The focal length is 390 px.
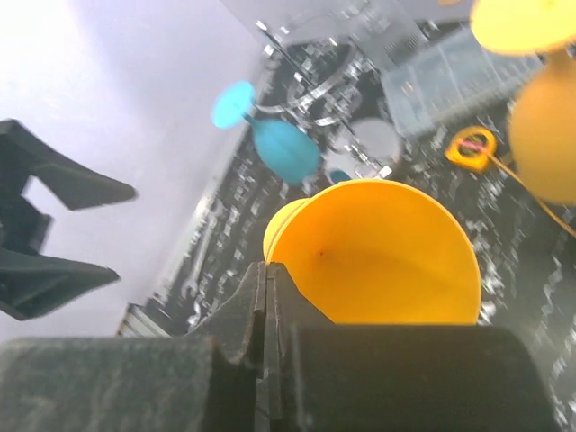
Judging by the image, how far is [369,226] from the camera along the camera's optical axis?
0.196 meters

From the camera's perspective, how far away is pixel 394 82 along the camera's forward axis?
666 mm

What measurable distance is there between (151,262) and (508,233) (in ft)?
2.475

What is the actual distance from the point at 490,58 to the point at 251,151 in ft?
1.613

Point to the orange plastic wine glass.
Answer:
[382, 256]

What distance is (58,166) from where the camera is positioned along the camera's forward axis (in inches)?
13.51

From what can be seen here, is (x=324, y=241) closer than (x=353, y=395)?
No

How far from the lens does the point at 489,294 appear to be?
0.485m

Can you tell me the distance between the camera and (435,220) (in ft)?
0.563

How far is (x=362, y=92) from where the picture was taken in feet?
2.452

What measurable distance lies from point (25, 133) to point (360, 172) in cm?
48.1

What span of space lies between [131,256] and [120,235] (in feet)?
0.205

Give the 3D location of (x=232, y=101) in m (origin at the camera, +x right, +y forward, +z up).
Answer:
(-0.079, 0.549, 0.162)

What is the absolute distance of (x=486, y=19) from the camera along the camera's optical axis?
0.237 m

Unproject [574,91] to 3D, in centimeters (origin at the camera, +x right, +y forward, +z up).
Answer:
(18.6, 25.9, 8.1)

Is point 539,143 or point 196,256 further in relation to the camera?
point 196,256

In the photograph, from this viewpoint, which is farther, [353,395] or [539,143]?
[539,143]

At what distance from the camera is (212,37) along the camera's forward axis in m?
0.929
